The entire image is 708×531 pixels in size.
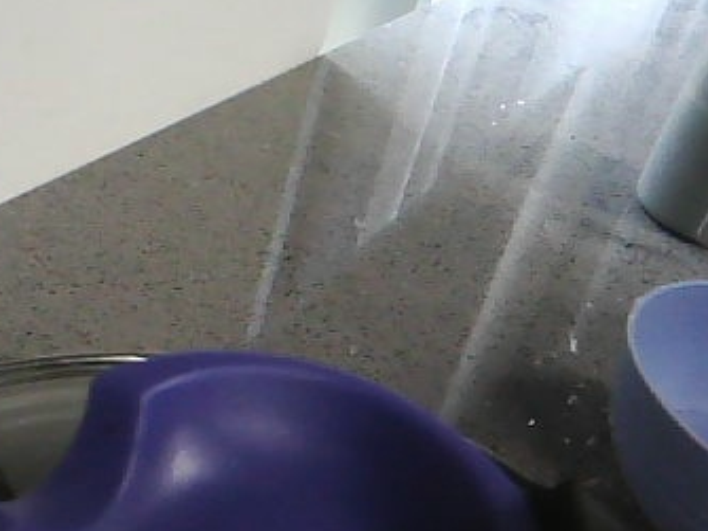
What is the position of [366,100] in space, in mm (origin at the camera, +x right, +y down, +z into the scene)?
(8, -107, 674)

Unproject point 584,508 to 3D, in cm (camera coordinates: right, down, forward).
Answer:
(2.2, 2.3, 10.1)

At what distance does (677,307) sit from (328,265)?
15.7cm

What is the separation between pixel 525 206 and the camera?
60.9cm

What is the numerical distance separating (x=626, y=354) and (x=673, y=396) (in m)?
0.076

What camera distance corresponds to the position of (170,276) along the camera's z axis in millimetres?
460

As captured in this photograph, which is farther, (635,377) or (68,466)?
(635,377)

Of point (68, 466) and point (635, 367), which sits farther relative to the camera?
point (635, 367)

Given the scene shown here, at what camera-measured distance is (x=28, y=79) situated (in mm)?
449

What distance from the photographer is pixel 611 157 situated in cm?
70.0

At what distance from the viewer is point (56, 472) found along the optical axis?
105 mm

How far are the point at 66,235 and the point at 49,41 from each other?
86mm

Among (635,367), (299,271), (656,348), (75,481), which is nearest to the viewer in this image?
(75,481)

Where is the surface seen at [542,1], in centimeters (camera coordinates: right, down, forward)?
(17.0, -24.1, 96.6)

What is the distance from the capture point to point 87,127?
1.677ft

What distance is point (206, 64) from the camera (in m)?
0.588

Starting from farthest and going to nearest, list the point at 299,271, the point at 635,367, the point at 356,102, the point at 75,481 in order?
the point at 356,102 → the point at 299,271 → the point at 635,367 → the point at 75,481

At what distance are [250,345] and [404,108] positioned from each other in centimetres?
29.0

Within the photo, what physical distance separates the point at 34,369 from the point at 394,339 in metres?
0.253

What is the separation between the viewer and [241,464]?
0.113 meters

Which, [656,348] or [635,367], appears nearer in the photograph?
[635,367]

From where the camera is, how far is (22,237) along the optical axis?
45.3 centimetres

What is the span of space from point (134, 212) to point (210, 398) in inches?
15.35
